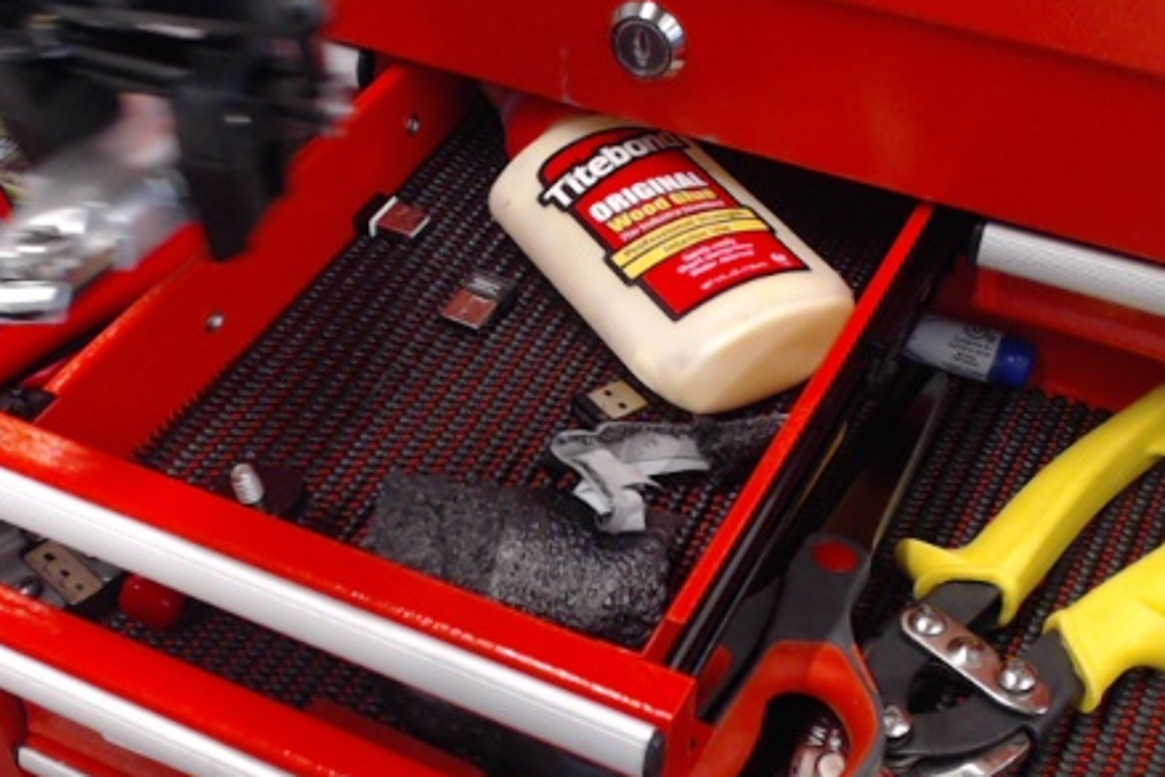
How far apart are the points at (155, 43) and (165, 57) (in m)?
0.005
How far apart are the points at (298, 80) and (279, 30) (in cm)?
1.5
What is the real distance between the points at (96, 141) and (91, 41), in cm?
4.0
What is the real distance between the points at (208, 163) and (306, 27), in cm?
4.1
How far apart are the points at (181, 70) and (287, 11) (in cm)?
3.2
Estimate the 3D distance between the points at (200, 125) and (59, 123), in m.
0.050
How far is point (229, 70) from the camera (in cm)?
32.1
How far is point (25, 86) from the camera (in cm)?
34.2
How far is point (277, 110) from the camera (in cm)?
32.7
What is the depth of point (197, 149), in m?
0.331
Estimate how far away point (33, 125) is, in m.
0.348
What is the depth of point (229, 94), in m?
0.321
